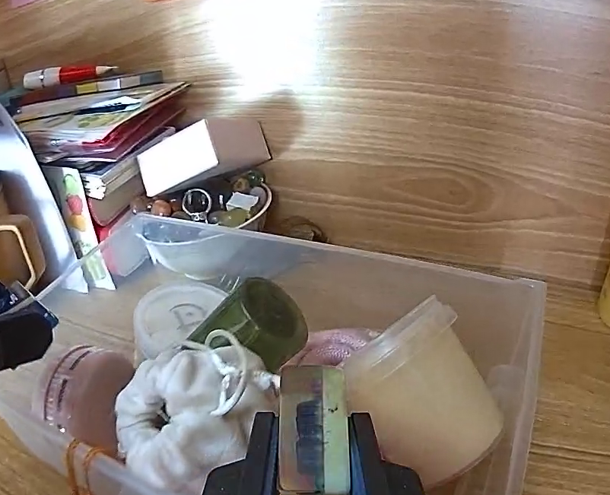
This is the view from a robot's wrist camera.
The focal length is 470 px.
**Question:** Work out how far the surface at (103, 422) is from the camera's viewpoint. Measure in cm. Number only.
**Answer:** 20

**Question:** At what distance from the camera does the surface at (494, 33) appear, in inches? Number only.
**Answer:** 10

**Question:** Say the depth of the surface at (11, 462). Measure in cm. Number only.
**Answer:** 22

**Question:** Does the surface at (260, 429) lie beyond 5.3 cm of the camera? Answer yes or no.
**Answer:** yes

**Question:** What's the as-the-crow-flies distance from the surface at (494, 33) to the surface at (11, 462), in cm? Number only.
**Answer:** 40

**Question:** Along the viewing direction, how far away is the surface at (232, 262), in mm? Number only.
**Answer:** 294

